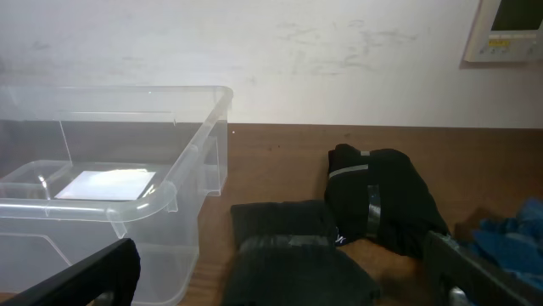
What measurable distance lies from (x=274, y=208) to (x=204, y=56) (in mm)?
384

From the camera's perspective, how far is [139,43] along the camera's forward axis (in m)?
0.565

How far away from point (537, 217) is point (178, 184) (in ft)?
1.151

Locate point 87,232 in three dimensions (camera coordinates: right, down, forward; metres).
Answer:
(-0.138, 0.061, 0.207)

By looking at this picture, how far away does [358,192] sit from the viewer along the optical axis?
0.324m

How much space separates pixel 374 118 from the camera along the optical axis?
605 millimetres

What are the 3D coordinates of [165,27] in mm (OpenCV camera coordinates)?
(-208, -248, 546)

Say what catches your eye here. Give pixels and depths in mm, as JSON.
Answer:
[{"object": "small white panel", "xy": [510, 31], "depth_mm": 489}]

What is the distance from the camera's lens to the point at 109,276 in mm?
78

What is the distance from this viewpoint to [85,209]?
0.185m

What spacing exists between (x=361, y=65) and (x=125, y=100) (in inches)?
17.26

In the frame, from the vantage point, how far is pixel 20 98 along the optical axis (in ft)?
1.406

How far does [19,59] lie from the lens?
1.978 ft

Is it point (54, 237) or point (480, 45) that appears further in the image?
point (480, 45)

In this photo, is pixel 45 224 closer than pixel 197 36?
Yes

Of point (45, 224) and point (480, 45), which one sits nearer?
point (45, 224)

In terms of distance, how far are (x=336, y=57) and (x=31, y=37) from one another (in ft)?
2.098

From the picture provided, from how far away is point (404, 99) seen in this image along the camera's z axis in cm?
57.8
